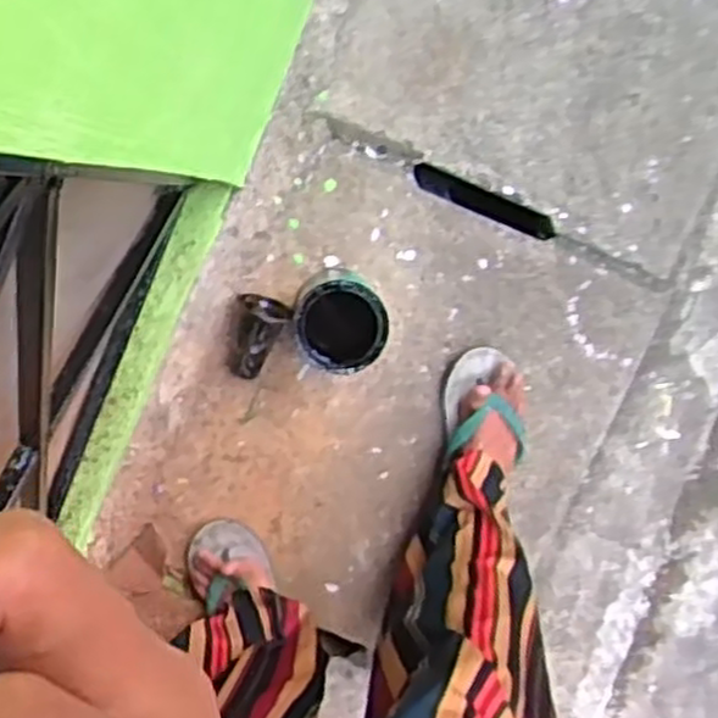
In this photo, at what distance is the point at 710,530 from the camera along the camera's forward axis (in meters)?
1.201

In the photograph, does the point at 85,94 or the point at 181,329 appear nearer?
the point at 85,94

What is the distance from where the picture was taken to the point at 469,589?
2.840ft

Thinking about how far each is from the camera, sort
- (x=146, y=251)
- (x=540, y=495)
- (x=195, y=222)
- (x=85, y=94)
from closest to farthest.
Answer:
(x=85, y=94) < (x=146, y=251) < (x=195, y=222) < (x=540, y=495)

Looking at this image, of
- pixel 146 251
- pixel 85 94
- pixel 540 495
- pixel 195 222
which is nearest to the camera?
pixel 85 94

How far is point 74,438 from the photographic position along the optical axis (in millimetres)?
917

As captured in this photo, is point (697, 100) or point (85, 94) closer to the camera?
point (85, 94)

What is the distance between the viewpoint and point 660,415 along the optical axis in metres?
1.132

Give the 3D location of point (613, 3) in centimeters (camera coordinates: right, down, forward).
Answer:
(28.0, -39.1, 98.9)

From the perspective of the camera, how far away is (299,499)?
1.098m

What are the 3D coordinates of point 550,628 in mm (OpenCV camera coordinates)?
(234, 330, 1134)

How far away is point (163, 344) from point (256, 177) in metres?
0.212

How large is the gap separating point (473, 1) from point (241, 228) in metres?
0.358

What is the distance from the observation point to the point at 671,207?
1.029 metres

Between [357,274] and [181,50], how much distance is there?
61.5cm

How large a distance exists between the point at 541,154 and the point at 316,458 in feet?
1.434

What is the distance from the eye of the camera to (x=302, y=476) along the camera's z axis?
3.573 feet

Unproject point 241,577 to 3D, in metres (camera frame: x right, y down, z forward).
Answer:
(-0.135, 0.250, 1.051)

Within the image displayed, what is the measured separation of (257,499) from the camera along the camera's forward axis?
3.605 ft

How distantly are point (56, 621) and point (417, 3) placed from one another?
0.964 meters

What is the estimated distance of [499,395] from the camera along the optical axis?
1.020 metres

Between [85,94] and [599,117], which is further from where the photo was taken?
[599,117]

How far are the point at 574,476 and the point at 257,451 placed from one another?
0.378m
